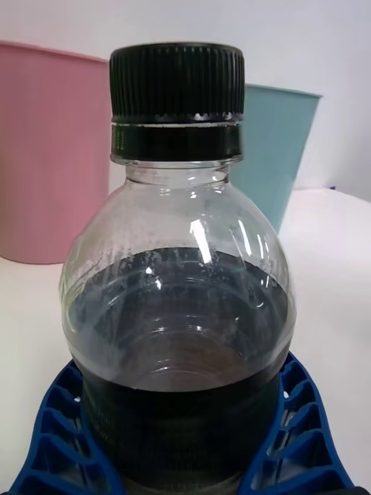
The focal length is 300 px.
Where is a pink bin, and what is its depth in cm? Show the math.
Position in the image: (54, 124)
Edges: (55, 52), (55, 262)
Size in the image = 262 - 52 = 210 px
Actual size ≈ 21.5 cm
Distance = focal length × actual size / size in the image = 300 × 21.5 / 210 = 30.7 cm
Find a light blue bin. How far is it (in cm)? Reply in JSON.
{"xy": [274, 133], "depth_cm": 41.8}
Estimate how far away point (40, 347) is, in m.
0.248
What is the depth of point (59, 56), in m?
0.267
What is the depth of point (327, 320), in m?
0.329
